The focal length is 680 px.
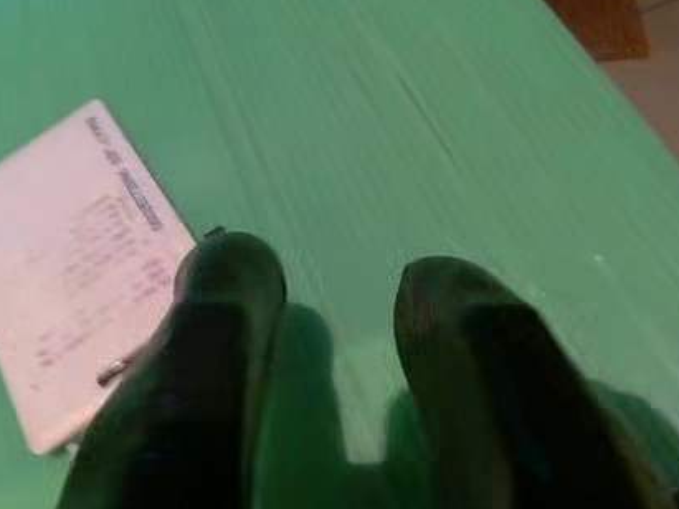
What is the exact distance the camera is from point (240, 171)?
174 millimetres

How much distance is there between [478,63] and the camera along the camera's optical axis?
0.171 meters

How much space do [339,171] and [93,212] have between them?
62 millimetres

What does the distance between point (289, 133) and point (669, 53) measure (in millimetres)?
797

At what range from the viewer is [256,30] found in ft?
0.628

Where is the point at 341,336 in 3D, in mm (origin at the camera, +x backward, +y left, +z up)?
(-148, 0, -18)

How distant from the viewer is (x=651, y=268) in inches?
5.55

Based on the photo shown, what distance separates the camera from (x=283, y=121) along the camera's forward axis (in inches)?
6.97

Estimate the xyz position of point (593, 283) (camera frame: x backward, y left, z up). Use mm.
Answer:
(-142, -52, -6)

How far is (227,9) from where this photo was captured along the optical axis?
0.198 meters

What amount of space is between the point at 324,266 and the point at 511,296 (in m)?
0.071

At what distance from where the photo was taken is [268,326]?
9.2cm

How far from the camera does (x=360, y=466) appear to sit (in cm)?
13.5

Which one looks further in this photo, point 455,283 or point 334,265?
point 334,265

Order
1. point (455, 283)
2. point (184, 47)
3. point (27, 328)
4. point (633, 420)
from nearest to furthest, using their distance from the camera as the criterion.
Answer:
point (455, 283) < point (633, 420) < point (27, 328) < point (184, 47)

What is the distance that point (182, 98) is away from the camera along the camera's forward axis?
18.8 cm

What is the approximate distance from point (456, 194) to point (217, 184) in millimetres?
61

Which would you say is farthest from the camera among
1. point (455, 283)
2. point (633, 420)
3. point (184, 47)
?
point (184, 47)

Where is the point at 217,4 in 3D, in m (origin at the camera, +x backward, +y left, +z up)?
(-0.199, 0.037, 0.076)

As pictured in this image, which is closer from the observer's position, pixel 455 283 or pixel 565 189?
pixel 455 283

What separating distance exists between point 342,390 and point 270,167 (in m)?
0.062

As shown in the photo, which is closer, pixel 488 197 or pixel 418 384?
pixel 418 384

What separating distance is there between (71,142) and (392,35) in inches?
3.58
